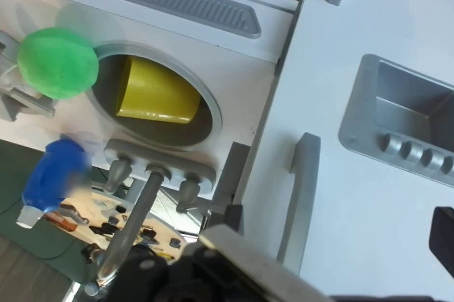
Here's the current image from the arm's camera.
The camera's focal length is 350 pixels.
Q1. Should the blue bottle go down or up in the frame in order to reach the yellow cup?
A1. up

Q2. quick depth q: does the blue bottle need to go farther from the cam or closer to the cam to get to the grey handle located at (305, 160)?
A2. closer

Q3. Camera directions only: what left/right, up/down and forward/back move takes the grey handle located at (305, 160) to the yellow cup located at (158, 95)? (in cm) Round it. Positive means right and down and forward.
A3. -15, -8, 15

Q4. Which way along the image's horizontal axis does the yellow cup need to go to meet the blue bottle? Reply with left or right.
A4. left

